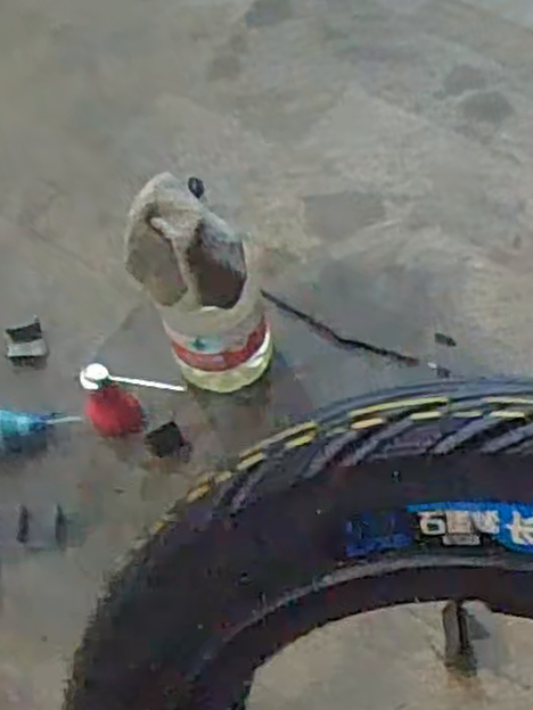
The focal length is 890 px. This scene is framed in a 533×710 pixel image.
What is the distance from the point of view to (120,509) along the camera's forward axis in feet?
4.429

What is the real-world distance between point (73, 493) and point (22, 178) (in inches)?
24.15

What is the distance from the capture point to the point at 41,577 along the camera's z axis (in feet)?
4.162

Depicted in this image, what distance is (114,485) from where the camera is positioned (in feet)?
4.441

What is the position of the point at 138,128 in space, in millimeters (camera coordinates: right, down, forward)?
(-214, -385, 1580)

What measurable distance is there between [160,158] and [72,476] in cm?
57.9

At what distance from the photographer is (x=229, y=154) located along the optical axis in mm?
1580

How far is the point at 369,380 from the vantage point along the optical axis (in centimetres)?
136.2

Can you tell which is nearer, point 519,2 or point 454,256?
point 454,256

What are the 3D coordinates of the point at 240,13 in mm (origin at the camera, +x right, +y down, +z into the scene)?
(-41, -625, 1700)

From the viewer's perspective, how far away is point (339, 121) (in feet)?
5.162

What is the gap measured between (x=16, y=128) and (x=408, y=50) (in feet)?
2.338

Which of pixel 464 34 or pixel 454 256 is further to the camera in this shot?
pixel 464 34

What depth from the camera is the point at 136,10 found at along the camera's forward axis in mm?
1700

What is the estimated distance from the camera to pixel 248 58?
159.2 cm

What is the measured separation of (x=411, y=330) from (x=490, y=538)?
1108 millimetres

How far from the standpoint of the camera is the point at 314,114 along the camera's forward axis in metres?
1.577

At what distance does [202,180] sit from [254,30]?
301 millimetres

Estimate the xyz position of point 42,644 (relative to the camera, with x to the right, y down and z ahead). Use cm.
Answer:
(-31.2, 40.8, 124.2)

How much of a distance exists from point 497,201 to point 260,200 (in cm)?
39.3

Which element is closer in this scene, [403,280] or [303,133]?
[403,280]
